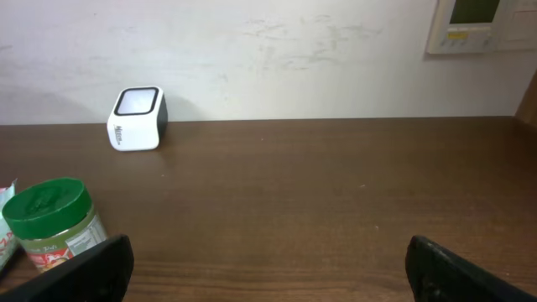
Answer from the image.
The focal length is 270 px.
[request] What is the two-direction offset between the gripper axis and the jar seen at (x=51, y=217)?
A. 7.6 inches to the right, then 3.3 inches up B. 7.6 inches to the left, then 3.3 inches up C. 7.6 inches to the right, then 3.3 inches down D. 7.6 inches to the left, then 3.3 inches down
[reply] D.
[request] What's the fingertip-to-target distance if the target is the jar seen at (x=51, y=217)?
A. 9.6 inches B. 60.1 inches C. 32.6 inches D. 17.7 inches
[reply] A.
